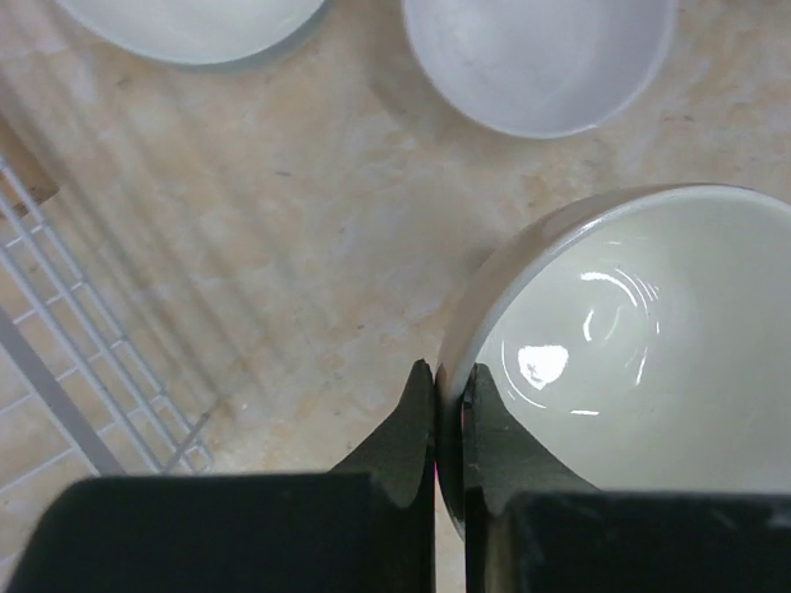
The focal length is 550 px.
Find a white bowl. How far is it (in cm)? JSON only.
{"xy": [539, 64], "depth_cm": 27.2}
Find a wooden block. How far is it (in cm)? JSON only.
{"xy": [19, 160], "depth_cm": 25.4}
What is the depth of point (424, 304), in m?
0.28
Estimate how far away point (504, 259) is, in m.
0.13
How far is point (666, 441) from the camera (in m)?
0.18
